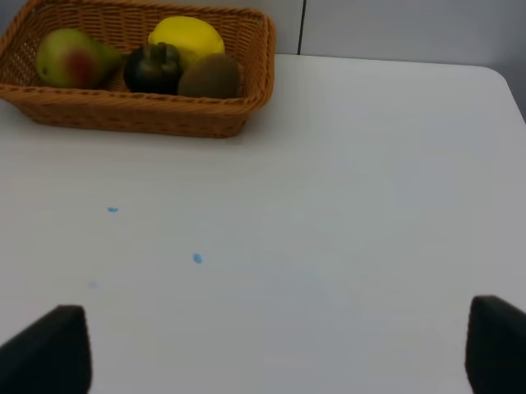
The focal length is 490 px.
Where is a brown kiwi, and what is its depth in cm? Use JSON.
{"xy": [214, 77], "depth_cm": 55.7}
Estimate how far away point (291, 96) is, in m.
0.66
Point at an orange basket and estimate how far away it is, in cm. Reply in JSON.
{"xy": [121, 24], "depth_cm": 64.7}
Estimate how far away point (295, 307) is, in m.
0.44
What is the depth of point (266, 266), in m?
0.47
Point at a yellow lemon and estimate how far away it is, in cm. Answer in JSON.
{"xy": [196, 40], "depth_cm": 59.6}
